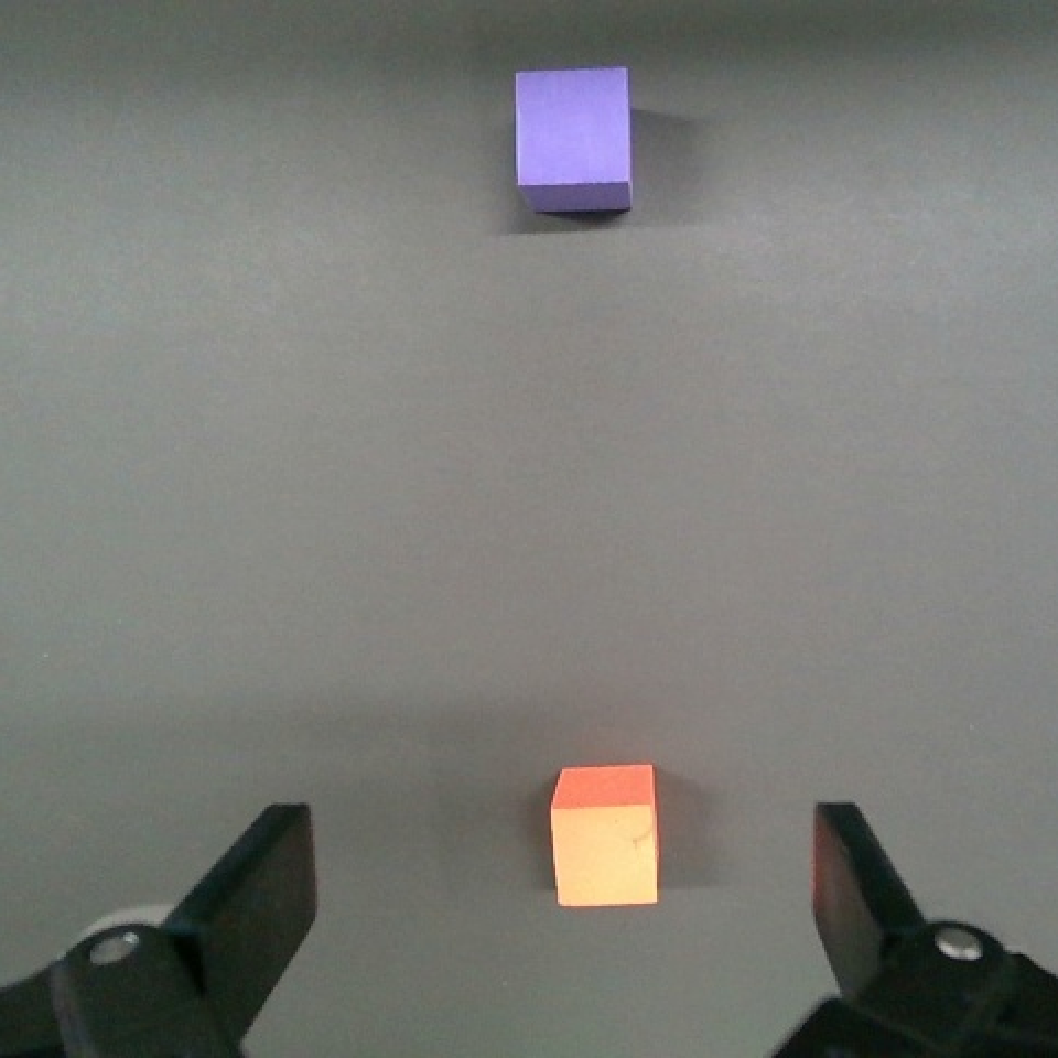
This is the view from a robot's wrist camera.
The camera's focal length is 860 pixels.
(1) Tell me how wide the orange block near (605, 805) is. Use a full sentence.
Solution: The physical width of the orange block near (605, 805) comes out to 6.0 cm.
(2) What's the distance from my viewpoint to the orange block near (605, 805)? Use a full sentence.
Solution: Measured from the camera, the orange block near (605, 805) is 50.8 cm away.
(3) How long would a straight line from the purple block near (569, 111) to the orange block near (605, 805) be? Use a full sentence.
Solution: Going straight from the purple block near (569, 111) to the orange block near (605, 805) covers 39.3 cm.
